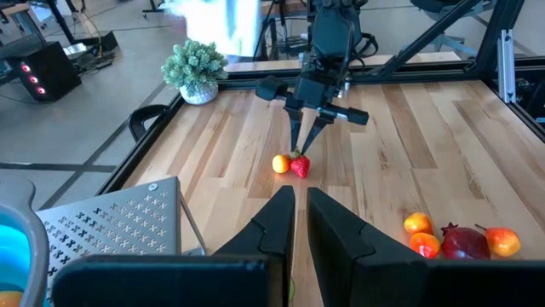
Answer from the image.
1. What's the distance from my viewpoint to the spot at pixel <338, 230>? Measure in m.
0.070 m
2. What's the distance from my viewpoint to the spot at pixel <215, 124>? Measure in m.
0.622 m
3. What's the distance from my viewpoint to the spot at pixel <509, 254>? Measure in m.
0.314 m
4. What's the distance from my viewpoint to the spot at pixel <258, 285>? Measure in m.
0.035 m
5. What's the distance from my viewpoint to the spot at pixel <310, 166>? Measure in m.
0.482 m
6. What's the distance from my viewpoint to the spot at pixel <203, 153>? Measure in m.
0.545 m
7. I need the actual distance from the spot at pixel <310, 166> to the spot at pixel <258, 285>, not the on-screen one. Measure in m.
0.452 m
